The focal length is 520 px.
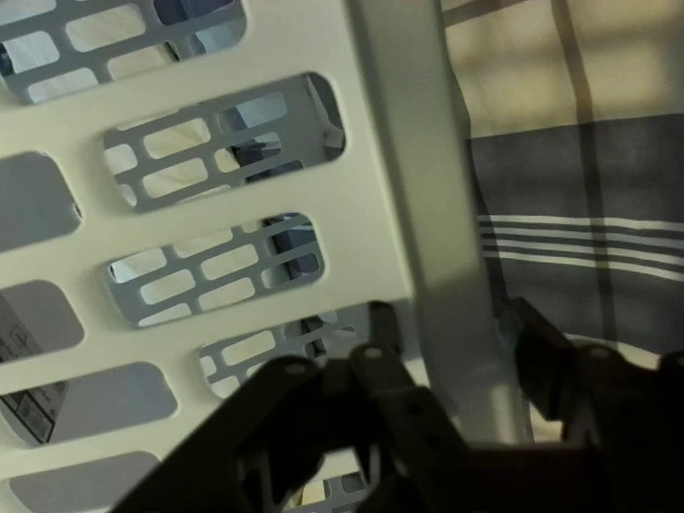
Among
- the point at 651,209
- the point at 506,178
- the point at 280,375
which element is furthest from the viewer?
the point at 506,178

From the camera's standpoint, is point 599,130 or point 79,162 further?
point 599,130

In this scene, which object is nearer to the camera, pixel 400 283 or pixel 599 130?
pixel 400 283

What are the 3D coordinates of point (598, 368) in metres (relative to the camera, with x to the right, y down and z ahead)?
(0.059, 0.026, 0.118)

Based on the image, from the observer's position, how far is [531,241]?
0.378 meters

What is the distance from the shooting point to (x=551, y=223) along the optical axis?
358mm

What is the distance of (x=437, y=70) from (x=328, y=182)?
0.040 m

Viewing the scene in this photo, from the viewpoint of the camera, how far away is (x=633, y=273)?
0.332 m

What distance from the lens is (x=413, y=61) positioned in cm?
13.2

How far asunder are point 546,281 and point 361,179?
0.288m

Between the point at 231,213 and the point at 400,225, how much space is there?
4.7 cm

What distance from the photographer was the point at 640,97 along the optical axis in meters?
0.279

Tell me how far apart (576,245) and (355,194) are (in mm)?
261

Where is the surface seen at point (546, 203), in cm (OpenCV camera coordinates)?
(14.0, -3.6, 35.3)

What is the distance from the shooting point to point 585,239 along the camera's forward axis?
34.5 centimetres

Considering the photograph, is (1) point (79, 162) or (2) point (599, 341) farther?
(2) point (599, 341)

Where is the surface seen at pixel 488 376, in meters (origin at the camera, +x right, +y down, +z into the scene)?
(0.047, 0.039, 0.166)

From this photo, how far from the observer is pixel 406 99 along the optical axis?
0.445ft

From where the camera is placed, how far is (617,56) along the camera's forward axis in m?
0.278

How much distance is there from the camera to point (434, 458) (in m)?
0.083

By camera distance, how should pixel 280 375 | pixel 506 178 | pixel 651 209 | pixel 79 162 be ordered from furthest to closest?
pixel 506 178, pixel 651 209, pixel 79 162, pixel 280 375

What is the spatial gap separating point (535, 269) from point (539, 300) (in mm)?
28

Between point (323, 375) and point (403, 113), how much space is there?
70mm
